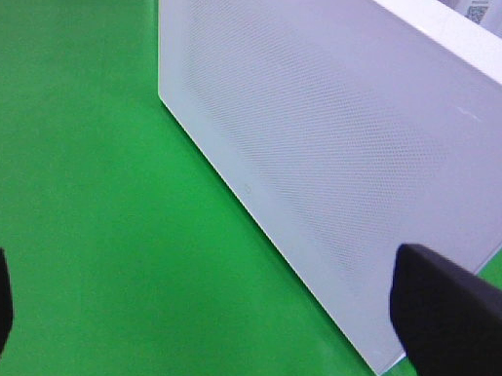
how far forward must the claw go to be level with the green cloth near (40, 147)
373 mm
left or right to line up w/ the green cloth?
left
